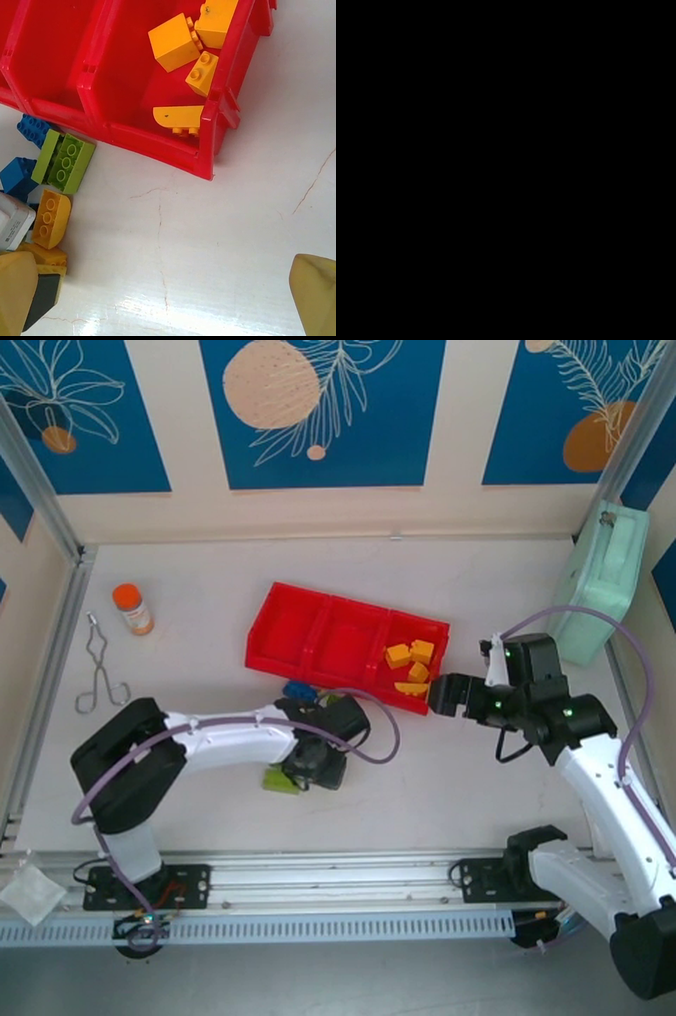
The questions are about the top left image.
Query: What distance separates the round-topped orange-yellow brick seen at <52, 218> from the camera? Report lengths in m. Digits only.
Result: 0.311
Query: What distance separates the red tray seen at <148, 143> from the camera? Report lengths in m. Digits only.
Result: 0.245
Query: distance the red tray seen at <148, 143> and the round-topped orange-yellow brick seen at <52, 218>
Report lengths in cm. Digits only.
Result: 15.4
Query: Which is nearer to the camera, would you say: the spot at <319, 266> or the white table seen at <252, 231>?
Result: spot at <319, 266>
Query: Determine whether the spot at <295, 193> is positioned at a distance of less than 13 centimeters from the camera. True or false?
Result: false
